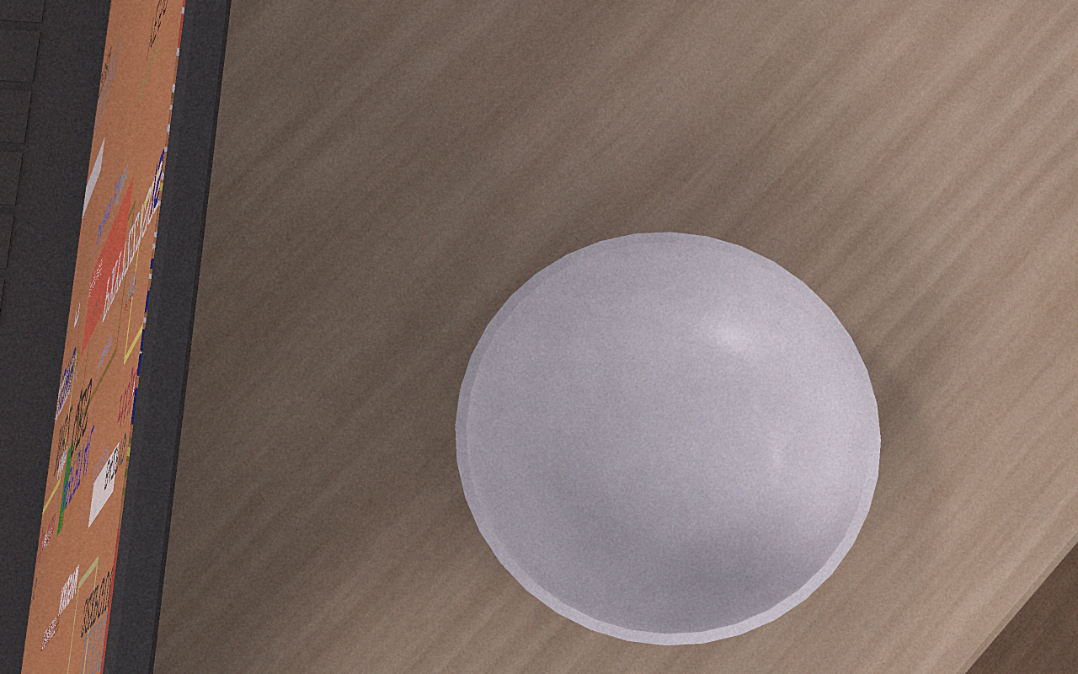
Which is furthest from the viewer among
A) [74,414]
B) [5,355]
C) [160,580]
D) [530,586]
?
[5,355]

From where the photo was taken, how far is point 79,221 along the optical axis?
0.625 meters

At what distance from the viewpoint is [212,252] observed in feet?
2.090

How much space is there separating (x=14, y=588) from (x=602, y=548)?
0.161 m

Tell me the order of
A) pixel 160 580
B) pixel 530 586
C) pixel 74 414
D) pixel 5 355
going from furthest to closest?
pixel 5 355 > pixel 530 586 > pixel 74 414 > pixel 160 580

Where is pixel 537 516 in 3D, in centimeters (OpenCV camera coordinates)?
(0.0, 5.0, 60.8)

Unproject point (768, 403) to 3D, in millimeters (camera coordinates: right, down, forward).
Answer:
(65, 19, 621)

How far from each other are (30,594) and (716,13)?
263mm

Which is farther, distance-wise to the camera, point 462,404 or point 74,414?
point 462,404

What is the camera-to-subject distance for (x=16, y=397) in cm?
61.0

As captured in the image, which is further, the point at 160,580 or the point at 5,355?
the point at 5,355

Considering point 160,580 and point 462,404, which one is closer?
point 160,580

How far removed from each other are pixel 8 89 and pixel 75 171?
3.3 cm

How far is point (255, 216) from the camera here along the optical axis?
2.102 feet

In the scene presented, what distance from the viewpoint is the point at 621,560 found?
60.9 cm

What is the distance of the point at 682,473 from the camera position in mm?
617

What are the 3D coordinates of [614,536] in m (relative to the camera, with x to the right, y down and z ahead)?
(0.021, 0.055, 0.611)

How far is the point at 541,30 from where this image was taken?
0.660 meters

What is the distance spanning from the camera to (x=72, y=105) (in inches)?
25.00

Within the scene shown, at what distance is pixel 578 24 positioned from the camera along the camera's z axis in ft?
2.167

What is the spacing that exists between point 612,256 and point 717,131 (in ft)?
0.219

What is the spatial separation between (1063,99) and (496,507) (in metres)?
0.214

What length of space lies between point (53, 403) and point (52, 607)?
10.6 cm
